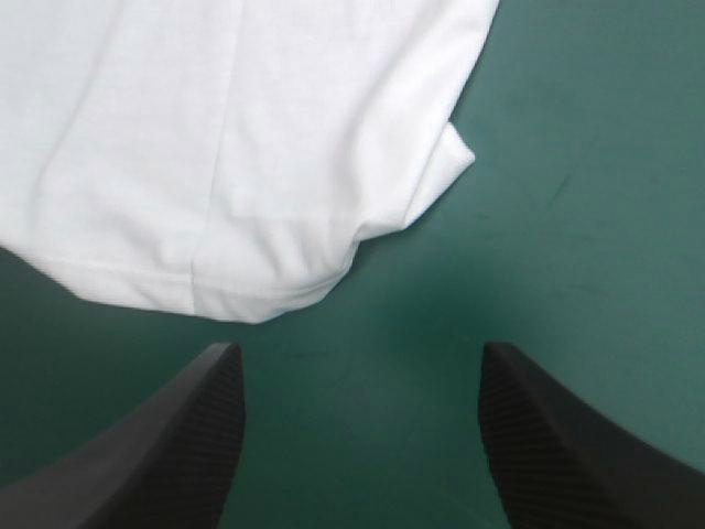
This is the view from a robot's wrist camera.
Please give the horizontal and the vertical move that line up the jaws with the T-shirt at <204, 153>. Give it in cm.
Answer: Left by 7.5 cm, up by 1.6 cm
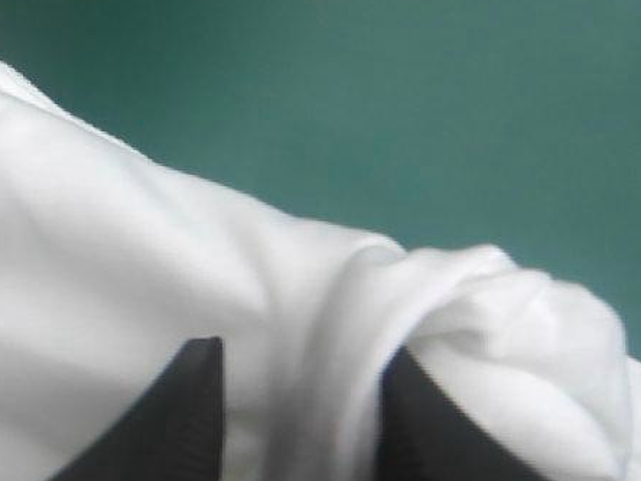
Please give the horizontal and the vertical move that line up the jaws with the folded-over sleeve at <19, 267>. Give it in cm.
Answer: Left by 5.6 cm, up by 0.8 cm
